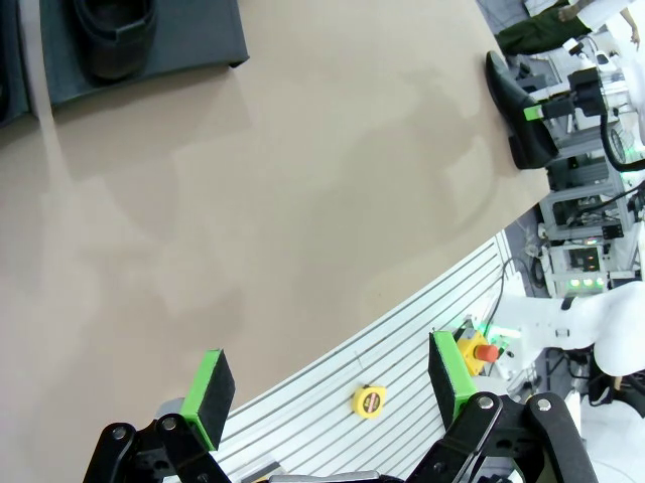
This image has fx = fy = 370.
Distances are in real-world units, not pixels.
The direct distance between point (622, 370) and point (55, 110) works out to 37.0 inches.
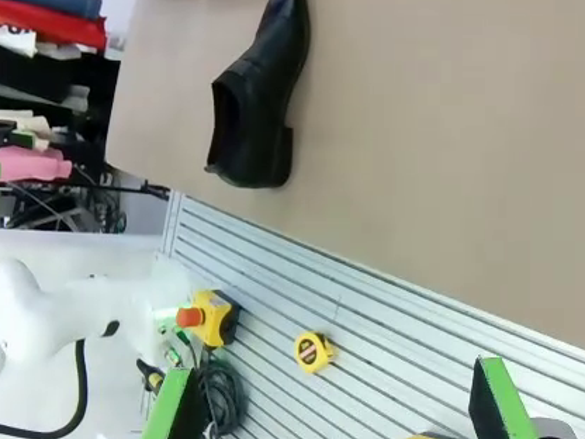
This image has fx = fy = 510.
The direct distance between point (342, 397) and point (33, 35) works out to 61.2 inches.
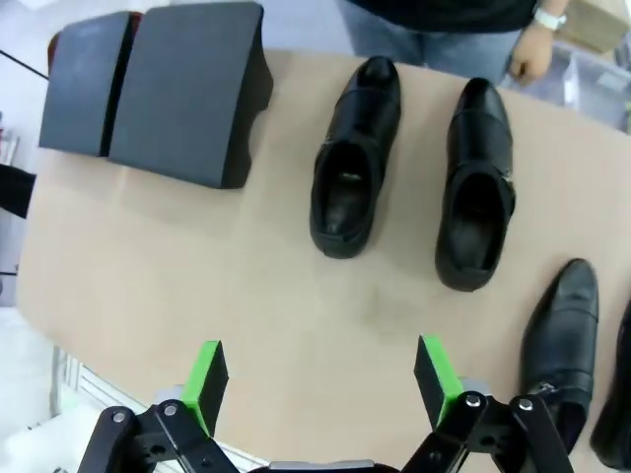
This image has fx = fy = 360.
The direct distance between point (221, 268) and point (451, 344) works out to 12.6 inches.
